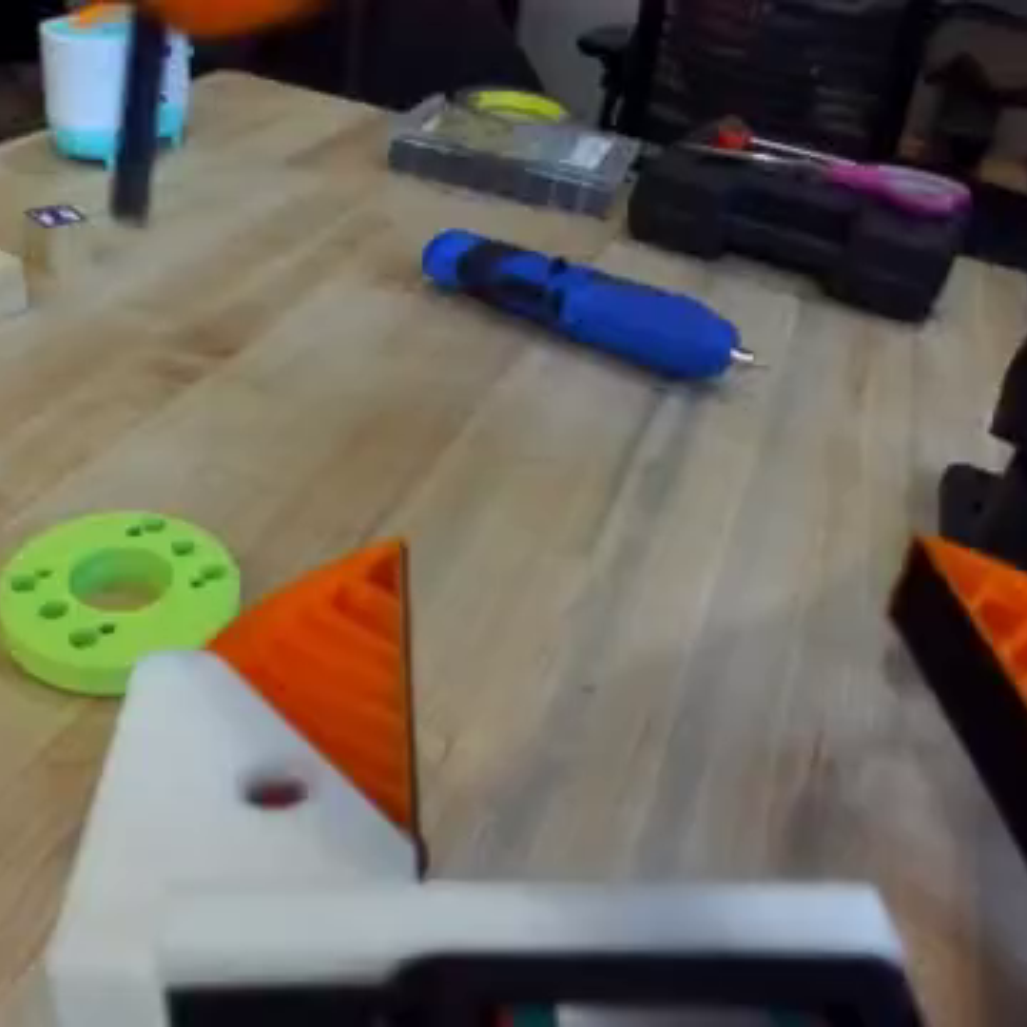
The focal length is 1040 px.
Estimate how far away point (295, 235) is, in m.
0.73
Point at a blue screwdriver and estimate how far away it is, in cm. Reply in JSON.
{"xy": [580, 300], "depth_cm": 62.2}
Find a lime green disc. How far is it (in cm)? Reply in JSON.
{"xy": [109, 594], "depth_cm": 40.6}
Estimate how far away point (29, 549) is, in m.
0.40
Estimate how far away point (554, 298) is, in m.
0.63
